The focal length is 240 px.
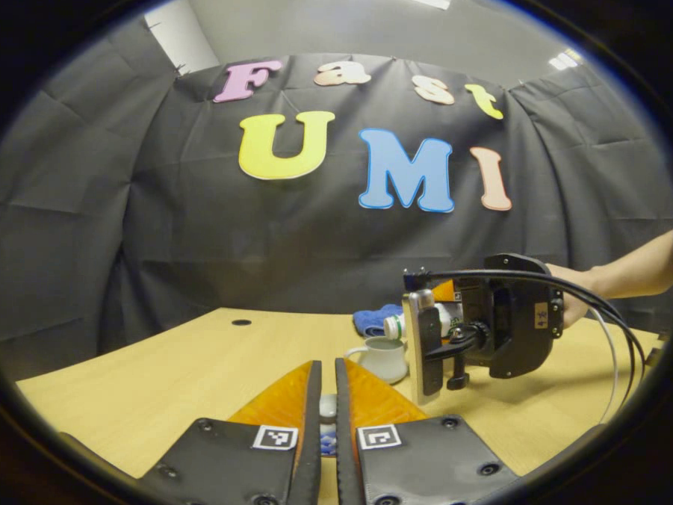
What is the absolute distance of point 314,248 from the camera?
0.738m

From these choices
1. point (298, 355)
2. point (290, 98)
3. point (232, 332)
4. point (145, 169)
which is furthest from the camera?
point (290, 98)

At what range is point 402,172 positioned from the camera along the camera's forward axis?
2.466 feet

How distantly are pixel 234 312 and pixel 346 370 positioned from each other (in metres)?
0.686

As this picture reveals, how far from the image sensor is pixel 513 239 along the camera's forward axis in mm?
782

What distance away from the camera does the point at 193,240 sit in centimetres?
67.2

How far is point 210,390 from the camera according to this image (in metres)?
0.255

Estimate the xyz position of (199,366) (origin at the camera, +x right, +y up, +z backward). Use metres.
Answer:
(-0.239, -0.229, -0.319)

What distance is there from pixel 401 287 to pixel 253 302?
19.54 inches

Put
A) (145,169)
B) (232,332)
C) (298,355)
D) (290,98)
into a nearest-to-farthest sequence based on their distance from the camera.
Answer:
1. (298,355)
2. (232,332)
3. (145,169)
4. (290,98)

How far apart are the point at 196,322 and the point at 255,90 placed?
1.049 metres

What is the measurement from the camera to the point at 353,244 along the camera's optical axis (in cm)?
74.5

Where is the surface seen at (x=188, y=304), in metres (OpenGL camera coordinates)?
(-0.512, -0.205, -0.689)

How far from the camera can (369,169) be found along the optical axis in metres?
0.742

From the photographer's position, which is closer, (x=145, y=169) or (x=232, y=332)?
(x=232, y=332)

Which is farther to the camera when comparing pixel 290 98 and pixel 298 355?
pixel 290 98

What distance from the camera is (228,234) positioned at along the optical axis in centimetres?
69.8

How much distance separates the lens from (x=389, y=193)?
0.749m

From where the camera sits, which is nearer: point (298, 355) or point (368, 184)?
point (298, 355)

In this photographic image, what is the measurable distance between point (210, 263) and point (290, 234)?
0.942 feet

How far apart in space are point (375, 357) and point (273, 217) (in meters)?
0.564

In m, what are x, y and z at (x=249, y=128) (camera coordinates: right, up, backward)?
(-0.310, 0.522, -0.715)

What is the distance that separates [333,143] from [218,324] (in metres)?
0.746
